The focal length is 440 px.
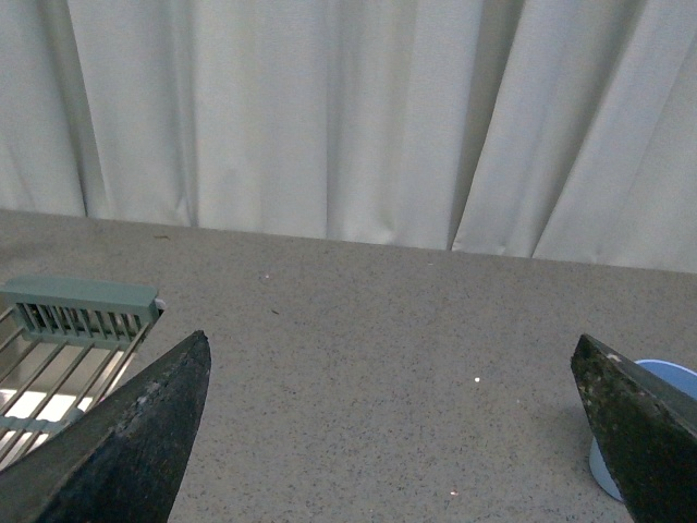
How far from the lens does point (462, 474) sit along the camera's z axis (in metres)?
0.371

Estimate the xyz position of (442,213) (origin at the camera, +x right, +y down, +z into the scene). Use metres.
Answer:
(0.140, -0.081, 0.644)

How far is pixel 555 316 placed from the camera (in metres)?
0.555

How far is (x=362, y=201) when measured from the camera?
0.656m

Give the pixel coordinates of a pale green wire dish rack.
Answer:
[77,327]

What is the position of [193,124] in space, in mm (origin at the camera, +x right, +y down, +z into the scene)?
(-218, -201, 608)

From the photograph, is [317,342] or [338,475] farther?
[317,342]

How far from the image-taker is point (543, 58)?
0.512m

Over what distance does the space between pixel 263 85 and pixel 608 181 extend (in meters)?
0.480

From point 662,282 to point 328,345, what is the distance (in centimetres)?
51.2

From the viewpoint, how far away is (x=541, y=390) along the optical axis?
45.2cm

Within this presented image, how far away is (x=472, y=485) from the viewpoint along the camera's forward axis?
14.32 inches

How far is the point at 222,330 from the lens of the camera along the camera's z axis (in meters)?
0.501

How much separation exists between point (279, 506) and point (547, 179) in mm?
534

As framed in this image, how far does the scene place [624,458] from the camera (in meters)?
0.082

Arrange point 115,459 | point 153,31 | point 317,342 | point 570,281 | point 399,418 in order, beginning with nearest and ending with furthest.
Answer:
point 115,459 → point 399,418 → point 317,342 → point 153,31 → point 570,281

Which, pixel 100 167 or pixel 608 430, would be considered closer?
pixel 608 430

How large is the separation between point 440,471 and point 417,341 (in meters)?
0.158
